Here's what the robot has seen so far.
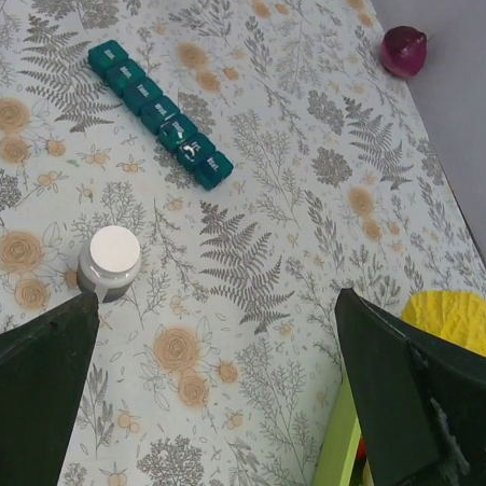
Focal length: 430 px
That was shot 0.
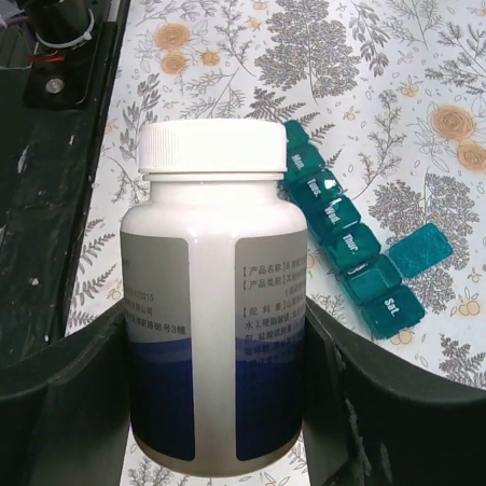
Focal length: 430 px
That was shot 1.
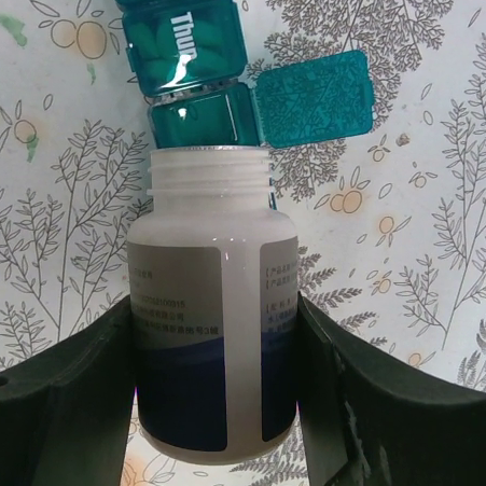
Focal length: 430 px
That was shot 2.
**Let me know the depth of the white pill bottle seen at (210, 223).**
4.2 in

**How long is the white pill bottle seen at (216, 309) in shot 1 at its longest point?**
3.4 in

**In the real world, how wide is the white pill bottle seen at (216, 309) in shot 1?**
1.8 in

